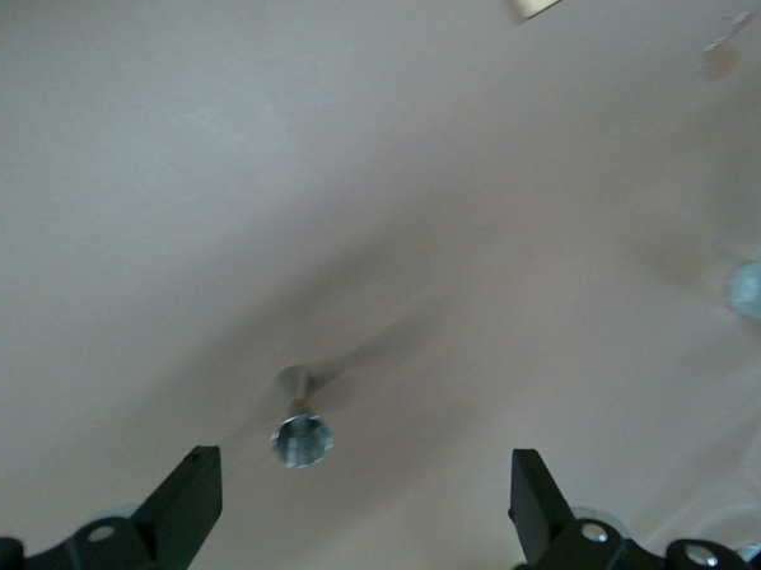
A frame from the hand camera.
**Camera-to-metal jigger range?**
16.1 in.

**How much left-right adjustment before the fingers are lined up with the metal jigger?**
2.8 in left.

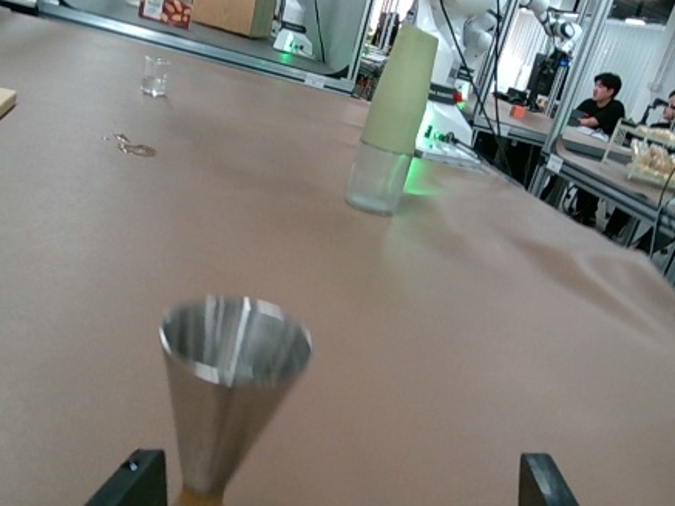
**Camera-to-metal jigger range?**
7.1 in.

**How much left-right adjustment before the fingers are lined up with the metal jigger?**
1.4 in left.

